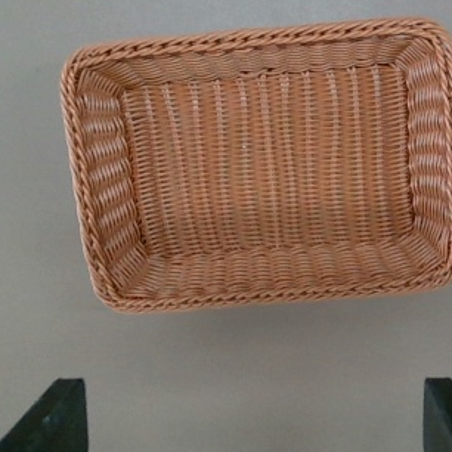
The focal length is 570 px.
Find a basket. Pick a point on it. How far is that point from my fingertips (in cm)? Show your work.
Where the fingertips would meet: at (256, 391), depth ≈ 16.4 cm
Basket: at (266, 164), depth ≈ 55.7 cm
Forward = object depth - fingertip depth = 55.7 - 16.4 = 39.3 cm
Right of the fingertips ≈ -1.5 cm
Down from the fingertips ≈ -7.2 cm
Straight-line distance = √(forward² + right² + down²) = √(39.3² + (-1.5)² + (-7.2)²) = 40.0 cm
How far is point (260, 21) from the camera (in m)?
0.540
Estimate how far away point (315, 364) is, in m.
0.597
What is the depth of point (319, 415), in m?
0.606
